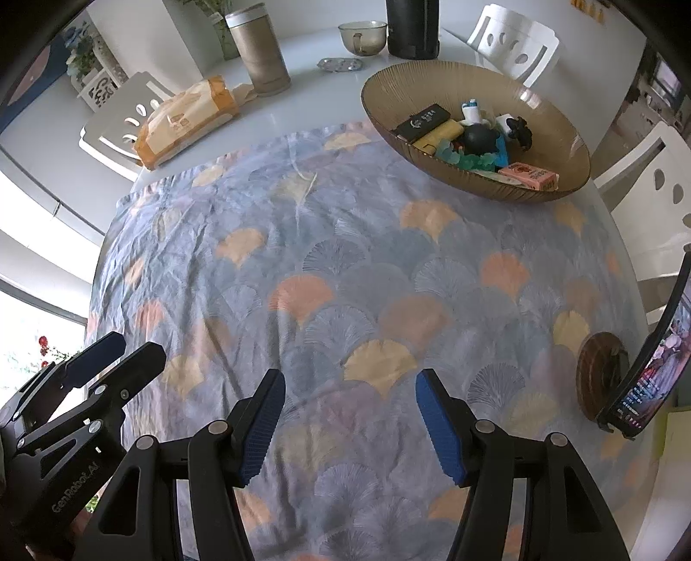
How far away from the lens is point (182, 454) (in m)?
0.063

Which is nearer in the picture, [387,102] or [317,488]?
[317,488]

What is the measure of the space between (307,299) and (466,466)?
18.8 cm

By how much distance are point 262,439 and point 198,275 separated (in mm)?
225

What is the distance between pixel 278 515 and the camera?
0.172 m

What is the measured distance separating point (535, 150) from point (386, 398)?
0.341 meters

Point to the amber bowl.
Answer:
(557,143)

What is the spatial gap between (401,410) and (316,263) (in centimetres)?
14.5

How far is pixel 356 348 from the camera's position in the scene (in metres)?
0.211

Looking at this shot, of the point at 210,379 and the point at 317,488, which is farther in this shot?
the point at 210,379

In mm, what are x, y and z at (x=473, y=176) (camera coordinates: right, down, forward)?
(94, -97, 167)

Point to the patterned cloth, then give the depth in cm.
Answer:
(328,258), 23.8 cm

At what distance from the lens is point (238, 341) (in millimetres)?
225

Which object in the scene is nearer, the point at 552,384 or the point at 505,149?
the point at 552,384

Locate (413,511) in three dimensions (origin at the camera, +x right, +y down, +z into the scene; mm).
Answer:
(53, 167, 164)

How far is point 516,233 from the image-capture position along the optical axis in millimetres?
222

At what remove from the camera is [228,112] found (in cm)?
32.3

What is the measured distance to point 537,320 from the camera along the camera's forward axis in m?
0.195

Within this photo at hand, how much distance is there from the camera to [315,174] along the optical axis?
0.271 metres
